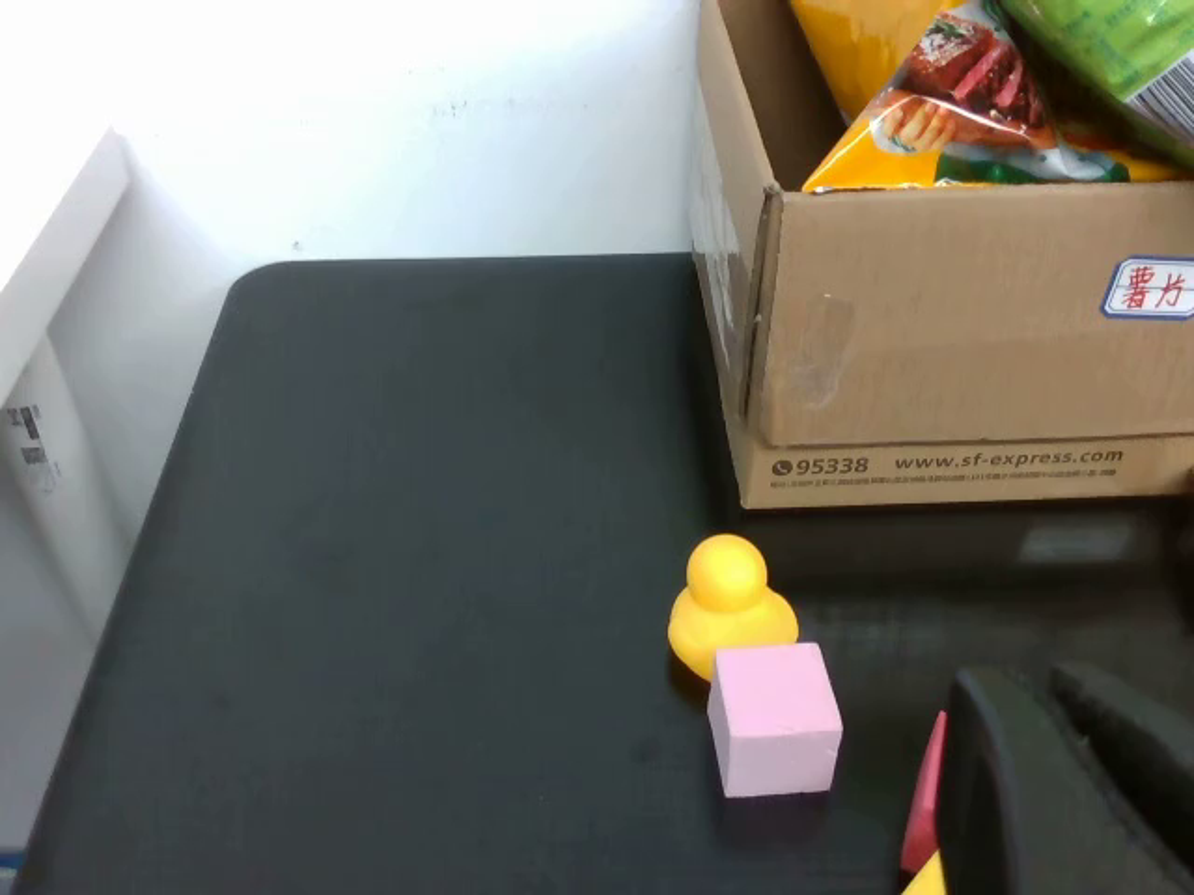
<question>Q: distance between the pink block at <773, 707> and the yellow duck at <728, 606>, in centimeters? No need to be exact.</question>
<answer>5 centimeters</answer>
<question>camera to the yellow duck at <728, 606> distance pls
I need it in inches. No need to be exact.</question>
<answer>16 inches</answer>
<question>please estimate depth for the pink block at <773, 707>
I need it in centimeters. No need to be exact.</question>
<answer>36 centimeters</answer>
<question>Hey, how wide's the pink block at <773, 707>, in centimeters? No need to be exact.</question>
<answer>4 centimeters</answer>
